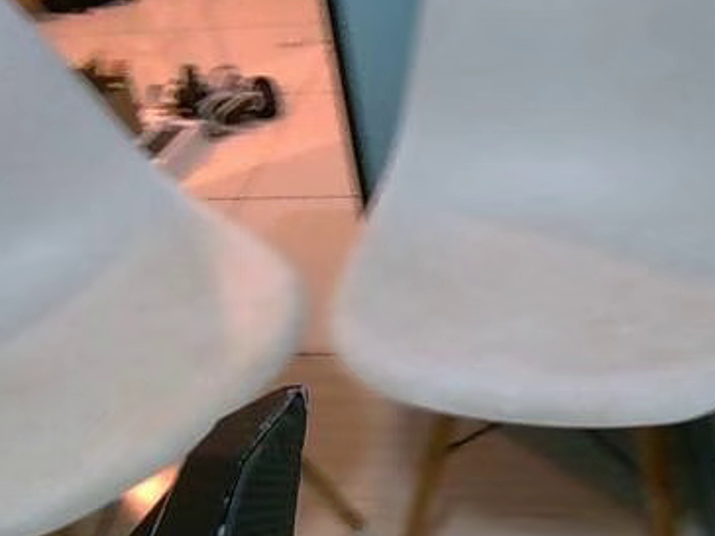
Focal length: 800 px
[INFO] camera-to-surface at [702, 95] distance: 76.2cm.
[INFO] distance from camera to the surface at [605, 189]: 81.9cm.
[INFO] the surface at [85, 279] depth from viewpoint: 90.5cm.
[INFO] measured depth of the surface at [659, 181]: 79.2cm.
[INFO] distance between the surface at [407, 144] and the surface at [503, 214]: 13.6cm.
[INFO] range to the surface at [407, 144]: 89.4cm.
